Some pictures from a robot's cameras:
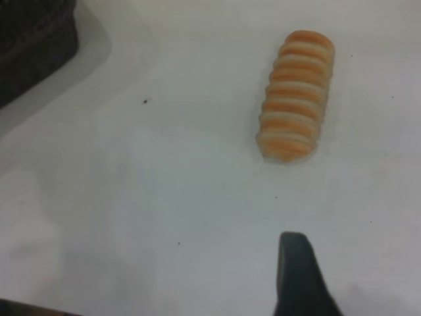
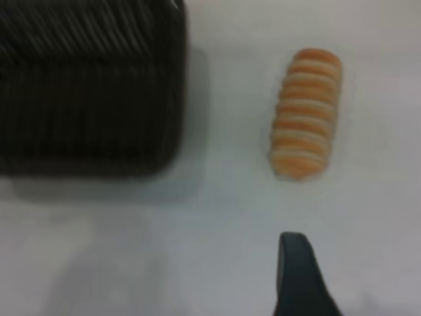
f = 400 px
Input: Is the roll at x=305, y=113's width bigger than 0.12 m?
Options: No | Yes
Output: No
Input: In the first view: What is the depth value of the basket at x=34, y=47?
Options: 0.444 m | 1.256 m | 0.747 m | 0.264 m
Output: 0.444 m
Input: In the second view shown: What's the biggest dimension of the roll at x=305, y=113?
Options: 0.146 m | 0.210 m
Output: 0.146 m
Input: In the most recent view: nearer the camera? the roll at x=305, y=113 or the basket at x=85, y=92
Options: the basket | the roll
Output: the roll
